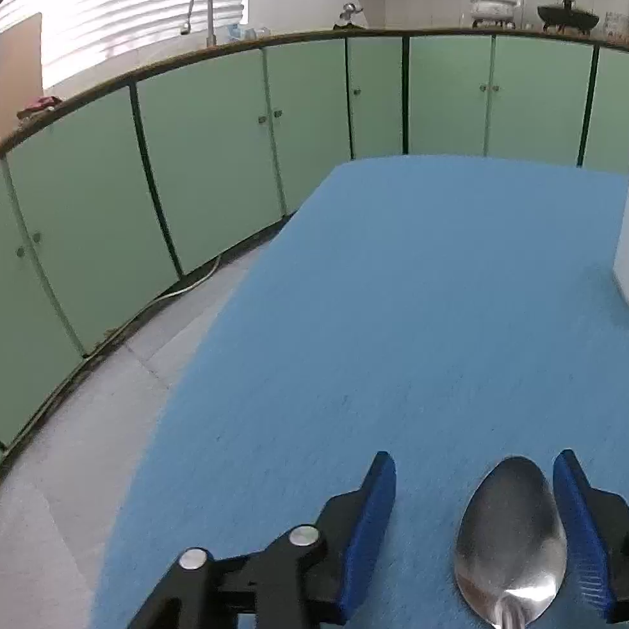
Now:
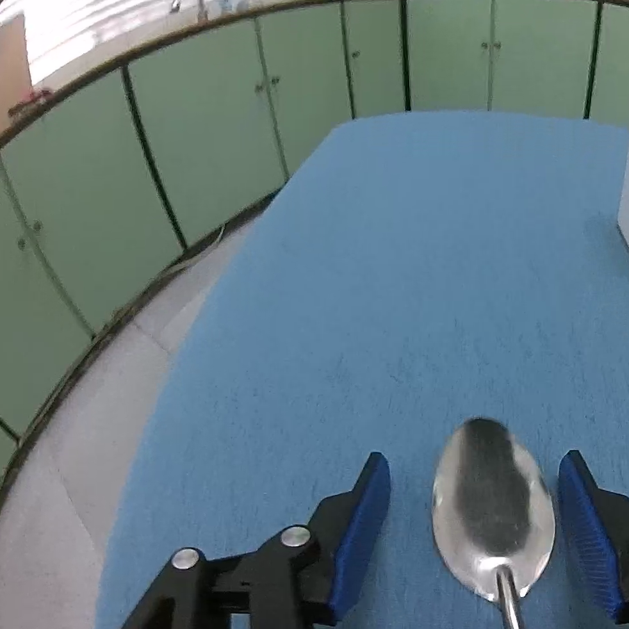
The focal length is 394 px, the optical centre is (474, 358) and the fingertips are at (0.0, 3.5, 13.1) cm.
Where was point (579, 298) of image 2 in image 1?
[577, 346]
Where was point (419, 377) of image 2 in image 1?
[420, 410]
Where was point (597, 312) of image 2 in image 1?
[595, 360]
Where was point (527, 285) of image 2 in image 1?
[526, 333]
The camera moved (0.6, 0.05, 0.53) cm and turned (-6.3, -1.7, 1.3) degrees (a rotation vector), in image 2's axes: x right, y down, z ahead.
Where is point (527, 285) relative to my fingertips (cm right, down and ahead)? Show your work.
Match in image 1: (526, 333)
Lens distortion: too large to triangulate
Depth by eye ≈ 18.9 cm
Right of the camera = (x − centre x) × depth ÷ focal length = (527 − 474) × 18.9 ÷ 394 = 2.5 cm
Down from the camera = (y − centre y) × depth ÷ focal length = (285 − 358) × 18.9 ÷ 394 = -3.5 cm
From the fingertips = (right, down, depth) − fingertips = (2.5, -3.5, 18.9) − (0.0, 3.5, 13.1) = (2.5, -7.0, 5.8) cm
If I closed now, would that point be between the fingertips? no
